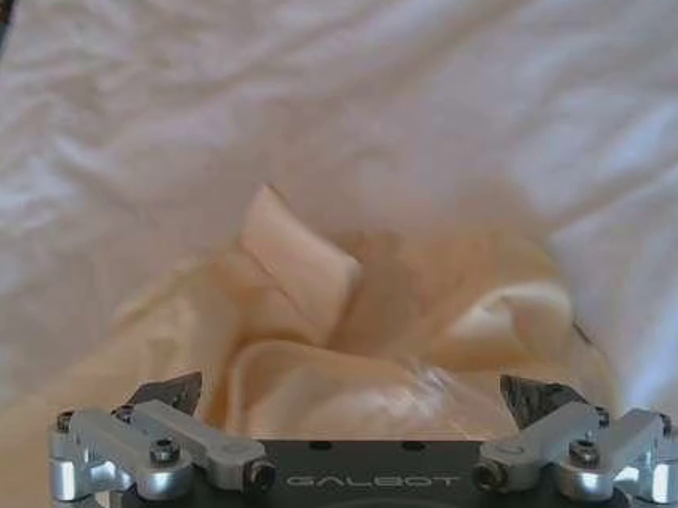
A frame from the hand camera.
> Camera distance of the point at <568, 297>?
Roughly 0.335 m
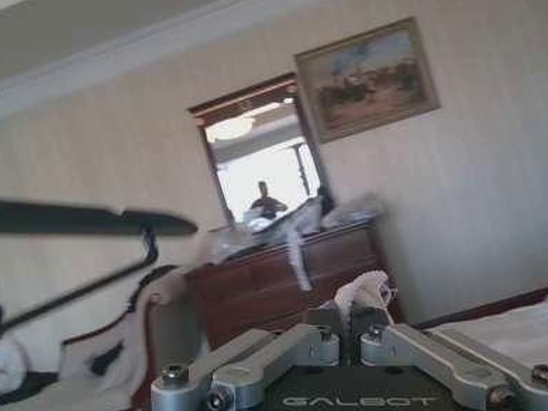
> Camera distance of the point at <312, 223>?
Roughly 3.240 m
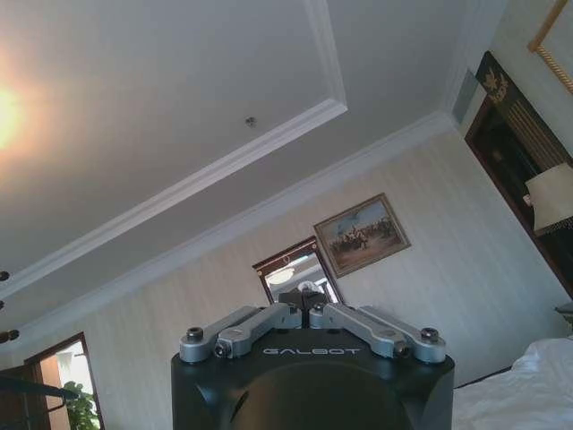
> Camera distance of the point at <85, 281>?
Roughly 3.929 m
